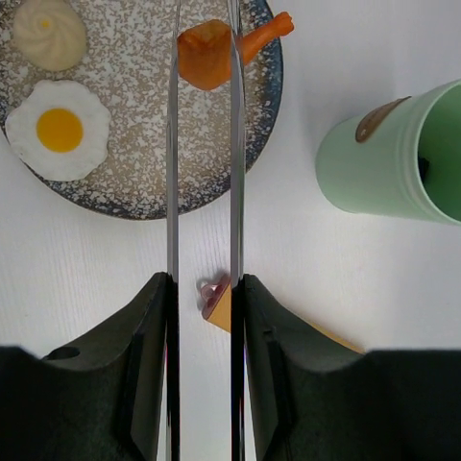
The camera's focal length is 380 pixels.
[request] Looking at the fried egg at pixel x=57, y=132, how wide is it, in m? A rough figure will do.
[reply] 0.08 meters
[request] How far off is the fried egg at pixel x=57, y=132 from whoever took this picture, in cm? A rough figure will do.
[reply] 34 centimeters
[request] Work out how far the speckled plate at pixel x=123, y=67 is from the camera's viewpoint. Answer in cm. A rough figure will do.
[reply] 35 centimeters
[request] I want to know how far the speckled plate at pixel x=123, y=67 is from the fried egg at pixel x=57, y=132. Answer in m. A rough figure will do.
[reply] 0.09 meters
